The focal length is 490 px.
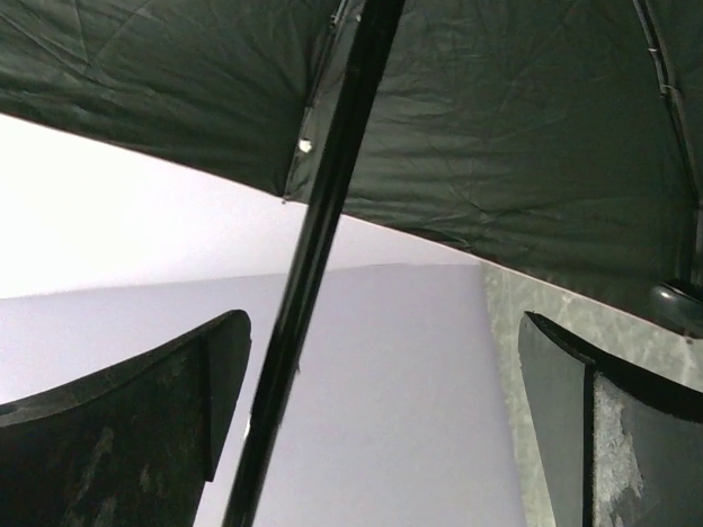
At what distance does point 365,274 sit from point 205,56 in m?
0.61

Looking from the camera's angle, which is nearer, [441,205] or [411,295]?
[441,205]

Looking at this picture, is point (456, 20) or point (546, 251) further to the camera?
point (546, 251)

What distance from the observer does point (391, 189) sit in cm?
48.6

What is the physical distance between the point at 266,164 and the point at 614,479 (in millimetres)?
492

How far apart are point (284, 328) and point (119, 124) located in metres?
0.37

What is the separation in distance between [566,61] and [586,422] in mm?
274

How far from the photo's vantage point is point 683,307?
35.5 cm

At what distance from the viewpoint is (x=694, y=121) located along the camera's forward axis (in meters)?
0.29

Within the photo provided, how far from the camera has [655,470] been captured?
64 millimetres

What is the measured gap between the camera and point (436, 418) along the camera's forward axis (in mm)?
869

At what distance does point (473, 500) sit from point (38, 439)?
0.89 m

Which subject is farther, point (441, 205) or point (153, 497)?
point (441, 205)

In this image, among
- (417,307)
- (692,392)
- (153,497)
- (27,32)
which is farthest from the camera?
(417,307)

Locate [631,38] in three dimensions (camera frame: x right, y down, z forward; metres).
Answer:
(0.157, -0.126, 0.256)

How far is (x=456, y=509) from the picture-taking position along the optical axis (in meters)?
0.82

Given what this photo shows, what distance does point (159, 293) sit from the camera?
923 millimetres

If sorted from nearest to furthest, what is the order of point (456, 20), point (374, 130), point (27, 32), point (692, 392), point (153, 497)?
point (692, 392)
point (153, 497)
point (456, 20)
point (27, 32)
point (374, 130)

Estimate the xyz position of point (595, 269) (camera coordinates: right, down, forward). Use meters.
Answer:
(0.226, 0.006, 0.431)

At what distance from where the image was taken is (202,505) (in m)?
0.12

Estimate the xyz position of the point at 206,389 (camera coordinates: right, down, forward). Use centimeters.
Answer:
(-3.4, 3.0, 12.0)

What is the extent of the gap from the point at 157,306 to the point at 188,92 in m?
0.58

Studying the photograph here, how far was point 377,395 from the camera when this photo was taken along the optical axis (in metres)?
0.88
